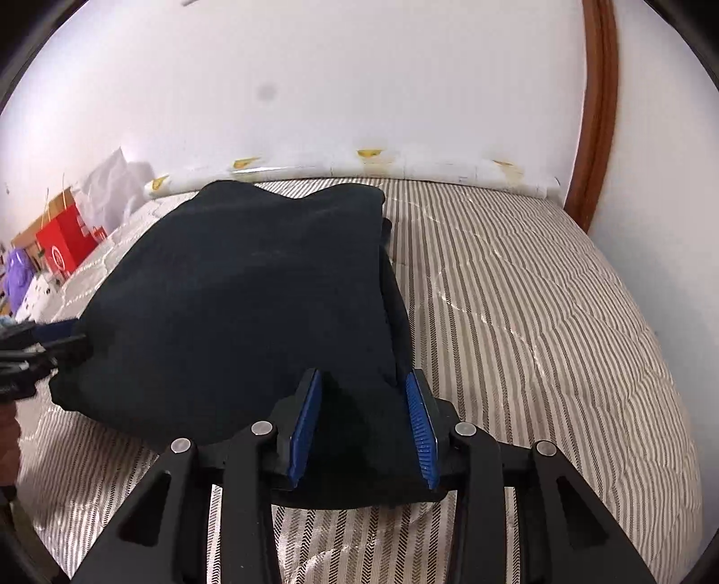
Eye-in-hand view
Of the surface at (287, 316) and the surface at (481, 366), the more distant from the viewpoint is the surface at (481, 366).
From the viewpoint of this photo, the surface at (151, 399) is 11.4 centimeters away.
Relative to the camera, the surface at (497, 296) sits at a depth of 24.9 centimeters.
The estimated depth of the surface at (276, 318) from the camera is 15.3 centimeters.
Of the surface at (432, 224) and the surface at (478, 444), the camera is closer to the surface at (478, 444).
